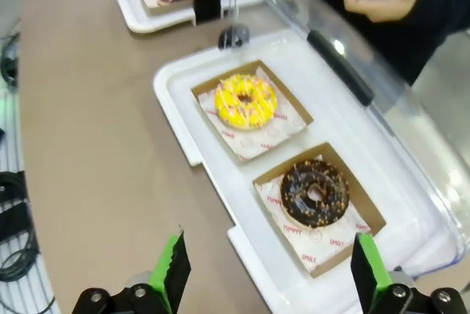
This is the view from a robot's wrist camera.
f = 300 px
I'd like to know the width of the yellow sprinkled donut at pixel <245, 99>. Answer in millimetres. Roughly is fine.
90 mm.
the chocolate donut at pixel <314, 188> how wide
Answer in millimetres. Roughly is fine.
88 mm.
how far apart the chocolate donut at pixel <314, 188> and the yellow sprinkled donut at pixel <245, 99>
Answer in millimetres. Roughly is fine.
168 mm.
